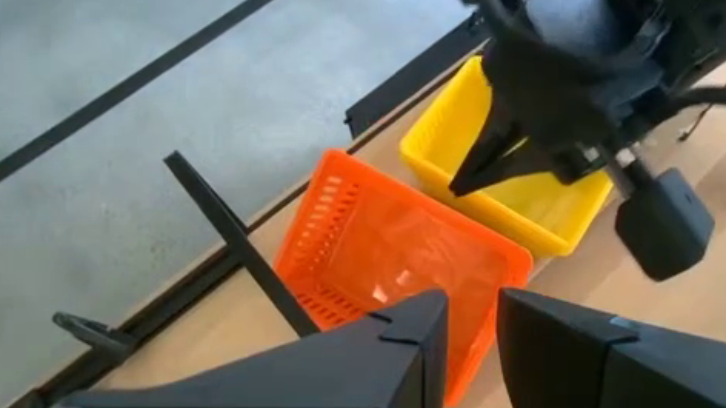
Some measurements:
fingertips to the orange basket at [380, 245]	31 centimetres.
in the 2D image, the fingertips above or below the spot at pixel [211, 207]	Below.
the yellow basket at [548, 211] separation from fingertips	34 centimetres.
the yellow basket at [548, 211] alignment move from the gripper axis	Right: 10 centimetres and down: 8 centimetres.
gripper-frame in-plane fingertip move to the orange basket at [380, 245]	Left: 5 centimetres and down: 10 centimetres.
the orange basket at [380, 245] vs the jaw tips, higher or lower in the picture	Higher.
